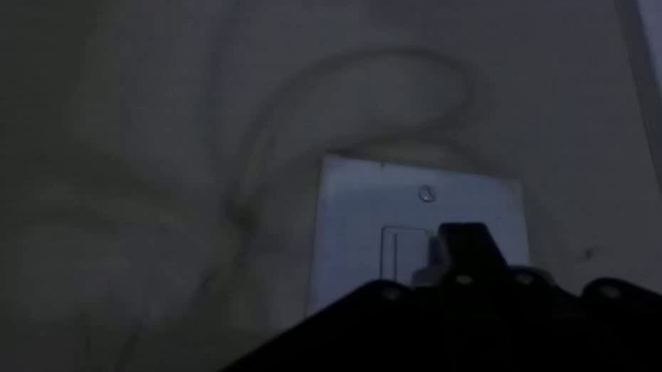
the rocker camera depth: 19 centimeters.
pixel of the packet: Packet not visible.
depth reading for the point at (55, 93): 20 centimeters.
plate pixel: (360, 200)
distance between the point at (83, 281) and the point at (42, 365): 3 centimeters.
